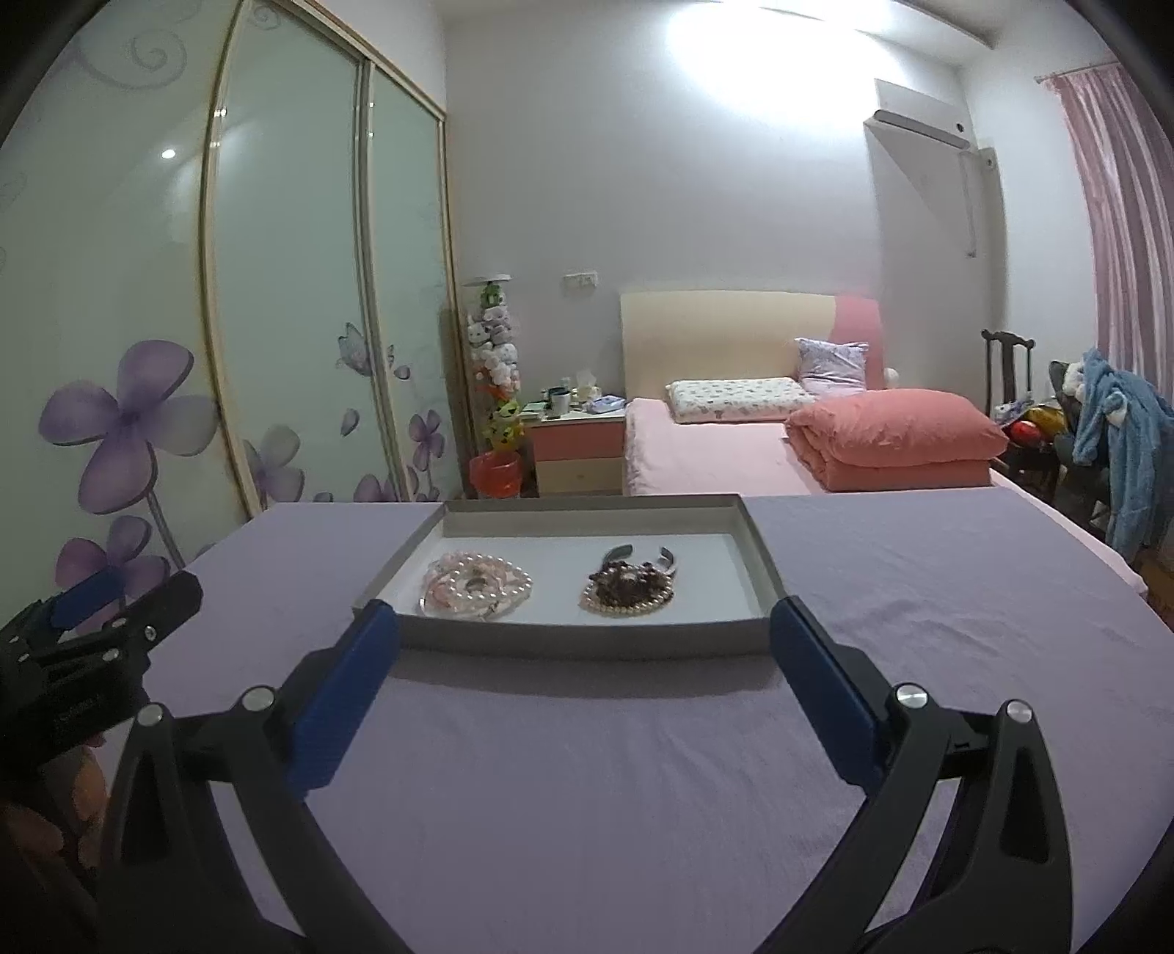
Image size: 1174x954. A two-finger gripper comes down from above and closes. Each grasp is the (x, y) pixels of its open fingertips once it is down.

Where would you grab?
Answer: [[582, 582], [682, 589]]

